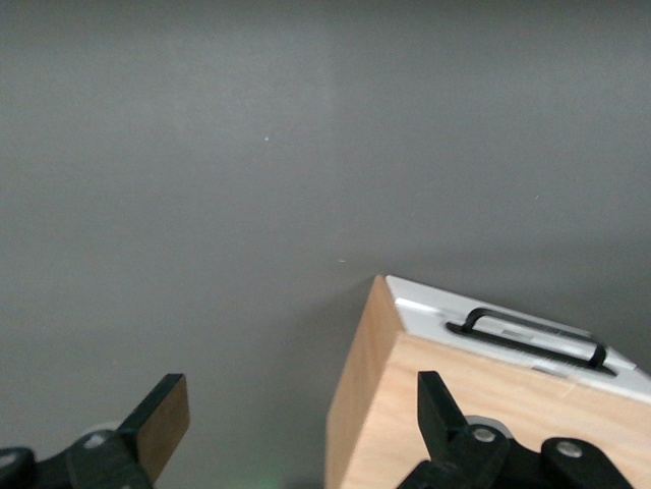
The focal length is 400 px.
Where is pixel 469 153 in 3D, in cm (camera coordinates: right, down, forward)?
(19.8, -13.4, 55.2)

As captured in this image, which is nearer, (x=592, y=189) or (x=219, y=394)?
(x=592, y=189)

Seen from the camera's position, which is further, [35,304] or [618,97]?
[35,304]

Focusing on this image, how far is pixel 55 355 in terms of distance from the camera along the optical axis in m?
0.62

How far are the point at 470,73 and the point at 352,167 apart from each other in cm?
20.2

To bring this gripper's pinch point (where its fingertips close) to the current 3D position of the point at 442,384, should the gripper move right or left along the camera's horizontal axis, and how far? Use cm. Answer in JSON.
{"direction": "right", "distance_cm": 5.0}

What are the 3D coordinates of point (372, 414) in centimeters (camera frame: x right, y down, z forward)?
(4.6, 17.1, 40.7)

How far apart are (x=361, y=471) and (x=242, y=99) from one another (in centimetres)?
48.5

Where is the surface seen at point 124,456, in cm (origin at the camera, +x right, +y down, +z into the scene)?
(-5.0, 5.1, 9.6)

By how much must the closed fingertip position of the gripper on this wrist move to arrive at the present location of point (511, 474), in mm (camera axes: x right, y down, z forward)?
(56, -6, -66)

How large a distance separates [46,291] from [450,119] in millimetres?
654

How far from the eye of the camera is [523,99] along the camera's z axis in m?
0.54

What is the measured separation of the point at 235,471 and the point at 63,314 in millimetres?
381

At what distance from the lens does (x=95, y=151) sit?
1.829 feet

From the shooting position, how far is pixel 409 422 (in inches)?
16.05

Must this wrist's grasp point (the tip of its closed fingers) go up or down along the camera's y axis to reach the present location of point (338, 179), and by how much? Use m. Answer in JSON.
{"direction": "up", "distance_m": 0.160}

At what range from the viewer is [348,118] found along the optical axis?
1.786 feet

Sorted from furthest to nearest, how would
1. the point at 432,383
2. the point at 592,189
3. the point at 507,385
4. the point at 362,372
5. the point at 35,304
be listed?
the point at 35,304, the point at 592,189, the point at 362,372, the point at 507,385, the point at 432,383

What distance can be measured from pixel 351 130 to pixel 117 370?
20.60 inches

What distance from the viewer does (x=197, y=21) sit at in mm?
521

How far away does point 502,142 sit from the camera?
548mm

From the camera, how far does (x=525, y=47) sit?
1.713 ft

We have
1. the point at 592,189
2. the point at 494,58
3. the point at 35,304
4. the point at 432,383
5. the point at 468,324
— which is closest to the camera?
the point at 432,383

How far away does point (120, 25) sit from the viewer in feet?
1.72

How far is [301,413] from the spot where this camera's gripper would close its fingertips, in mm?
521

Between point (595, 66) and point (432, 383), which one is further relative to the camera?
point (595, 66)

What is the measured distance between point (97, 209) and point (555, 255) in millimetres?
680
